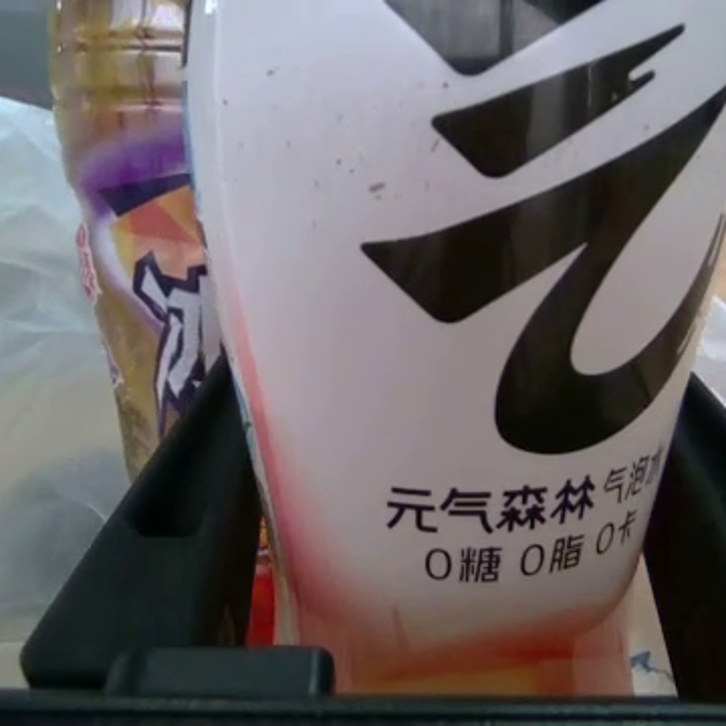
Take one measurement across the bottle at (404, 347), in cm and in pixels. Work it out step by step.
True span ≈ 5.6 cm
Edge pixels: (226, 347), (694, 347)
Span in pixels = 694 - 226 = 468 px
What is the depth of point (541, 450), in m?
0.075
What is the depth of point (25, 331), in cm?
21.1
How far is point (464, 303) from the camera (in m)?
0.065
